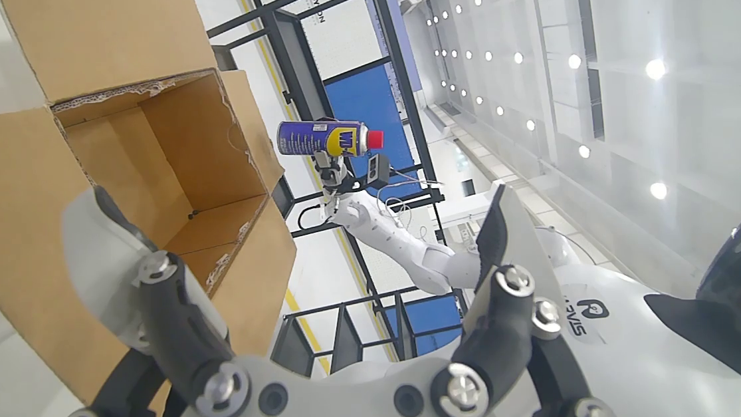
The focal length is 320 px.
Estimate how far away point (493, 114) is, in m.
6.33
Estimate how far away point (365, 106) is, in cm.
318.0
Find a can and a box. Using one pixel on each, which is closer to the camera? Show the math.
Can: pixel (339, 139), depth ≈ 58.0 cm
Box: pixel (138, 114), depth ≈ 51.6 cm
Comparison: 51.6 < 58.0
Closer: box
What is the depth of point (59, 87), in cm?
23.4
